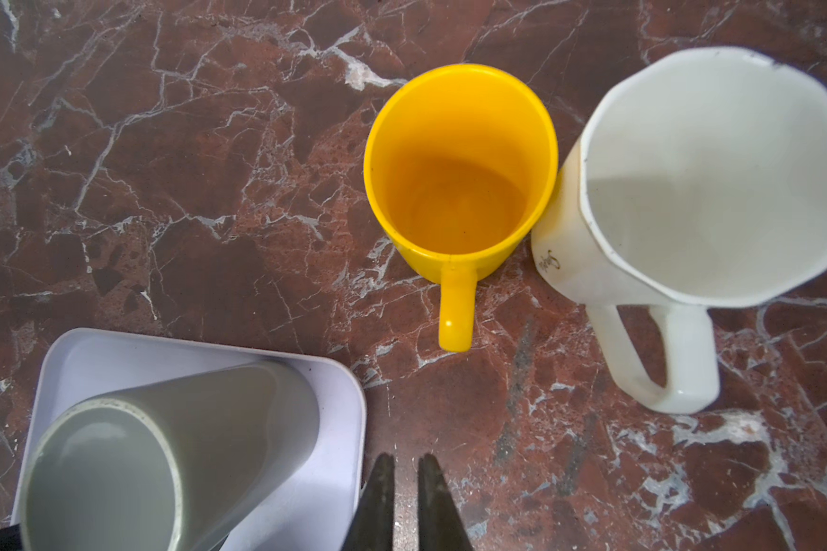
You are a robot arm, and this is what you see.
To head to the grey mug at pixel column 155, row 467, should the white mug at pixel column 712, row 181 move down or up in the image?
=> down
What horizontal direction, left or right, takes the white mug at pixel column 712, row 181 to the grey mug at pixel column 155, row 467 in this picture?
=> left
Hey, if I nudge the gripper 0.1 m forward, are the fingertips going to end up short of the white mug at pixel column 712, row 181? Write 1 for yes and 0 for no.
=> 0
